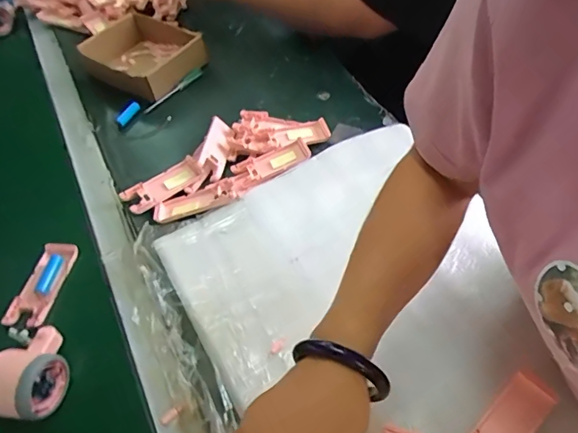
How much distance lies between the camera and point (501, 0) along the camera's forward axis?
0.219 m

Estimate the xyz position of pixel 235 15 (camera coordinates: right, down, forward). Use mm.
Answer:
(-99, -382, 904)

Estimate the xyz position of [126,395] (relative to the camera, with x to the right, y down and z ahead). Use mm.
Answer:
(-181, 201, 534)

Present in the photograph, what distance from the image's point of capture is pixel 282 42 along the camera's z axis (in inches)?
32.56

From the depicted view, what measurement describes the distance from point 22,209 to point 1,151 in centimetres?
12.1

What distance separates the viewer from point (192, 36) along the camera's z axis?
79.1 cm

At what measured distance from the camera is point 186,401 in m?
0.448

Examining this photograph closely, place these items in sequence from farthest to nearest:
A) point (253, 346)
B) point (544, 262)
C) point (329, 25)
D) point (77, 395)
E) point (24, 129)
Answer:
point (24, 129) → point (329, 25) → point (77, 395) → point (253, 346) → point (544, 262)

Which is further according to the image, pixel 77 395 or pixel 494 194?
pixel 77 395

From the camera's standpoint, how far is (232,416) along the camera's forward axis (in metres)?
0.426

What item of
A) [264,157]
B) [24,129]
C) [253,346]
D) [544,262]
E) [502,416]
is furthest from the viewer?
[24,129]

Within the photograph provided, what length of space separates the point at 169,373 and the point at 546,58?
0.419m

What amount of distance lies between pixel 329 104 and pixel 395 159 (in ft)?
0.539

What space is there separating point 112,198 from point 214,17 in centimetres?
49.5

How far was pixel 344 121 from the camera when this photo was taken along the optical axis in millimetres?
708

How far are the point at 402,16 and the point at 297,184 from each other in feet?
1.207

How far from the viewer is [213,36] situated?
0.861m

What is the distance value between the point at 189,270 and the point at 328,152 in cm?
24.7

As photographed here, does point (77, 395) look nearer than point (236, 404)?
No

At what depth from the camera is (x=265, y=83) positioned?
2.549 feet

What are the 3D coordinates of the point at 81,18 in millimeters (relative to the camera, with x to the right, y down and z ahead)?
(-380, -364, 897)

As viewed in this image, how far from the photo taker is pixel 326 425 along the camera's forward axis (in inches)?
10.83

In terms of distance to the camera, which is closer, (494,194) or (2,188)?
(494,194)
